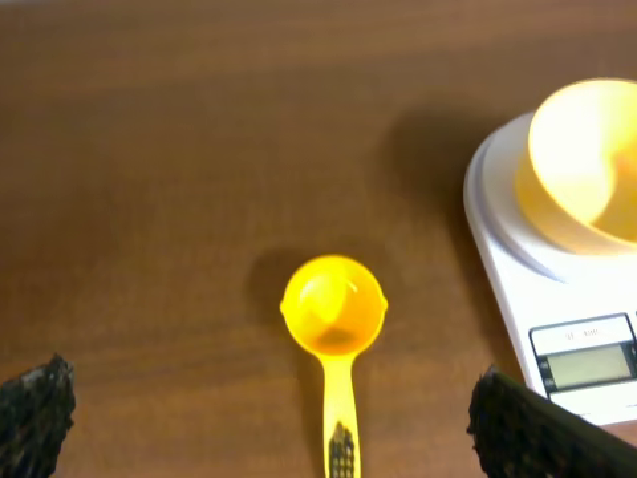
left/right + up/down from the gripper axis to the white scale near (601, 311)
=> The alignment correction needed for the white scale near (601, 311) in the gripper's own frame is 21.3 centimetres right and 9.4 centimetres down.
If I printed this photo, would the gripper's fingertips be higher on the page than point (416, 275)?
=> No.
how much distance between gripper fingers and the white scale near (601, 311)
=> The fingertips are 28.3 centimetres from the white scale near (601, 311).
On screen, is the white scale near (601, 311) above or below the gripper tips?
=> In the photo, the white scale near (601, 311) is above the gripper tips.
